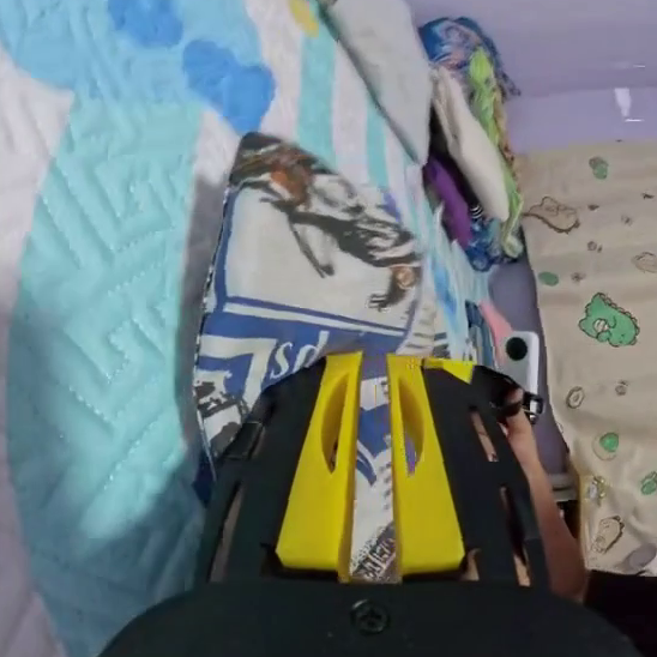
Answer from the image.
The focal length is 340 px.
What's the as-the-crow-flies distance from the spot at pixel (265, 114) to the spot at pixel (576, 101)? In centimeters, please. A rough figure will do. about 224 centimetres
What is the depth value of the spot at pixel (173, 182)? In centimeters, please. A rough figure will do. about 16 centimetres
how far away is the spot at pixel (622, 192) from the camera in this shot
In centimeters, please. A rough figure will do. about 116 centimetres
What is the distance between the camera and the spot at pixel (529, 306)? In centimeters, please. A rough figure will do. about 140 centimetres
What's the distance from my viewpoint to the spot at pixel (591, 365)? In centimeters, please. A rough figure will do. about 116 centimetres
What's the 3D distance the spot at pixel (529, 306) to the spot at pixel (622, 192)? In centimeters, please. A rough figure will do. about 78 centimetres
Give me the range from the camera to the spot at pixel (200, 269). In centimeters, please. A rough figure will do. about 17 centimetres
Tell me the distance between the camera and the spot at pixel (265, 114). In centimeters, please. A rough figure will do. about 24 centimetres
